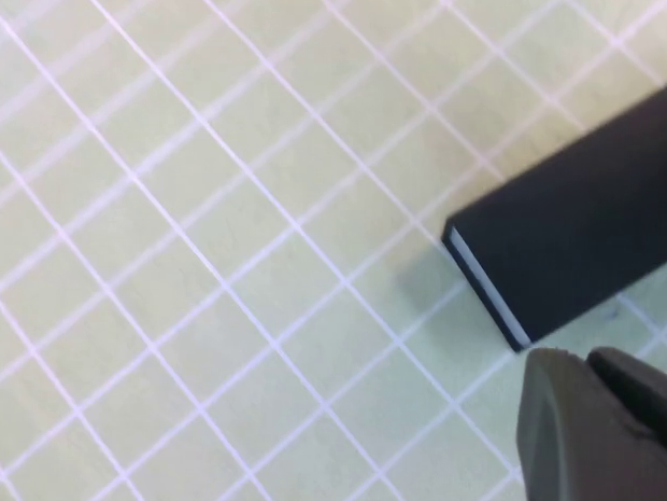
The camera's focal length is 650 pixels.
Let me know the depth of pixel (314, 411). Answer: 32.5 centimetres
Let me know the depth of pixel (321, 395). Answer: 32.6 centimetres
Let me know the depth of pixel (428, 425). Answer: 31.8 centimetres
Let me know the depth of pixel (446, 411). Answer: 31.9 centimetres
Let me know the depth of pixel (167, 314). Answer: 34.5 centimetres
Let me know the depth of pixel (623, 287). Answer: 27.1 centimetres
